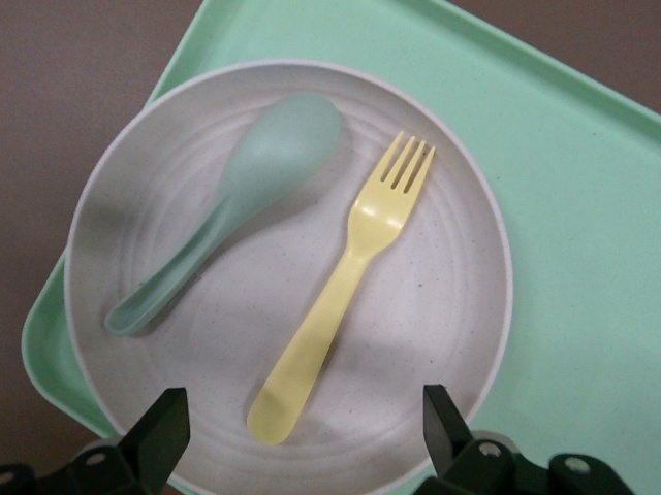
Prompt: Depth to the spot at (614, 172), please. (in cm) Tell me briefly.
Response: The camera is 19.0 cm from the spot at (614, 172).

Prompt: The spot at (305, 98) is how far from the spot at (325, 418) (cm)? Tell me briefly.
Response: About 15.3 cm.

Prompt: The spot at (614, 172) from the spot at (94, 408), distance (cm)? Tell me briefly.
Response: 29.3 cm

Prompt: Camera-to-spot at (325, 418) range (cm)? Tell me briefly.
Response: About 19.7 cm.

Prompt: How far is the spot at (94, 408) from me, looking through this camera (cm)? Tell me briefly.
Response: Its depth is about 21.4 cm.

Prompt: Please report the distance between the lens and the spot at (428, 36). (in cm) Tell me briefly.
Response: Roughly 19.8 cm from the viewpoint.

Prompt: Measure the straight-line distance from the spot at (337, 62) to the spot at (157, 326). (in cm) Tell me briefly.
Response: It's about 16.4 cm.

